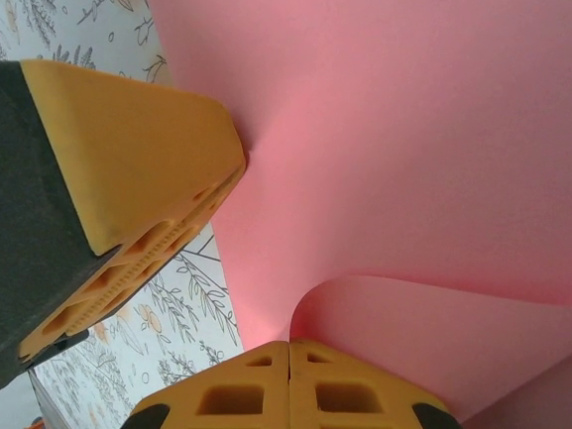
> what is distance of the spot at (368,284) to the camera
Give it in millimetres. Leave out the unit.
78
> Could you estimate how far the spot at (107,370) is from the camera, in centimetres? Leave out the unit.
25
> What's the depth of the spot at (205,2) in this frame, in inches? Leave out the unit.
4
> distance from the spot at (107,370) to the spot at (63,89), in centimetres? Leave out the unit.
23
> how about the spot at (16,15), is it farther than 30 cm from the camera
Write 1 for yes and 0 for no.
0
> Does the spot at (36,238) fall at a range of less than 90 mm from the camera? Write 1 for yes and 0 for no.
1
